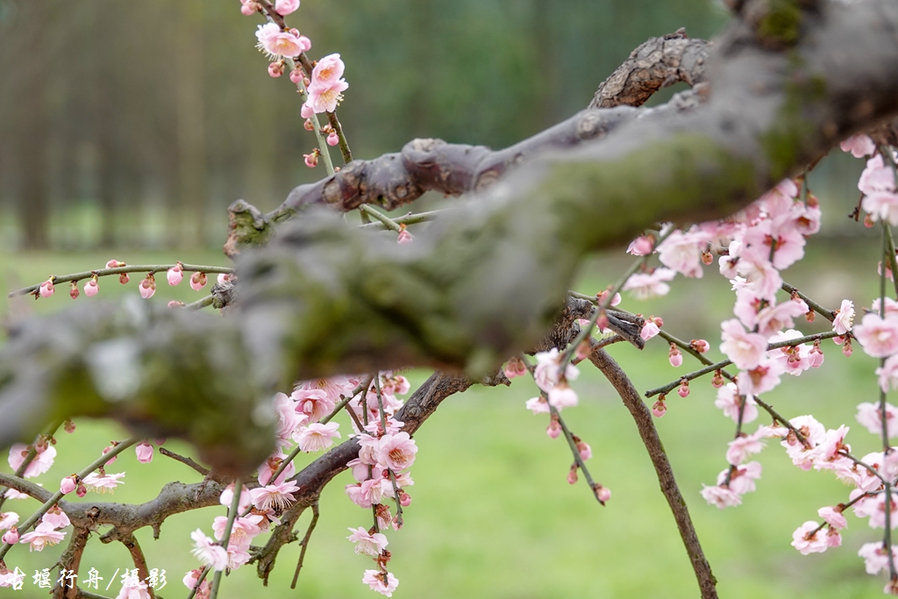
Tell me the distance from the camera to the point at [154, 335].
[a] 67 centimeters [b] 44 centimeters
[b]
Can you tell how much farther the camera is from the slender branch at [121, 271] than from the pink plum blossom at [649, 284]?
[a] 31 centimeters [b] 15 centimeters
[b]
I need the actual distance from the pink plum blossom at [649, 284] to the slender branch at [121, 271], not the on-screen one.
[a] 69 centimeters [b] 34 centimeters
[b]
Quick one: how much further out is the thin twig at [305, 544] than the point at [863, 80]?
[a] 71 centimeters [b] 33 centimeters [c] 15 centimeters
[b]
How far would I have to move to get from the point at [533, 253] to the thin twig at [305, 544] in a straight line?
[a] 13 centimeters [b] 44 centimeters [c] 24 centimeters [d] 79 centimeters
[b]
